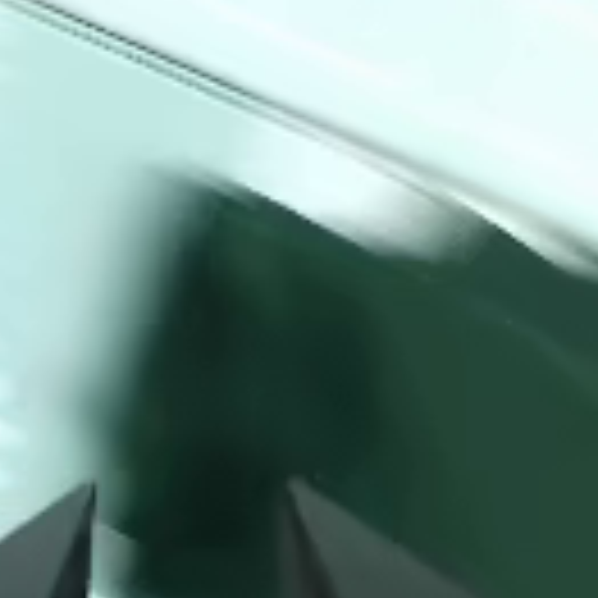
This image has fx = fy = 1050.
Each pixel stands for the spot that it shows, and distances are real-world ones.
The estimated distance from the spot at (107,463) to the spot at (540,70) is 239 mm.
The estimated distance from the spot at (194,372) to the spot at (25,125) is 123 mm.
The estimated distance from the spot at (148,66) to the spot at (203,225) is 68 mm.
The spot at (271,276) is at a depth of 433 mm.
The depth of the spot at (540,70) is 435 mm.
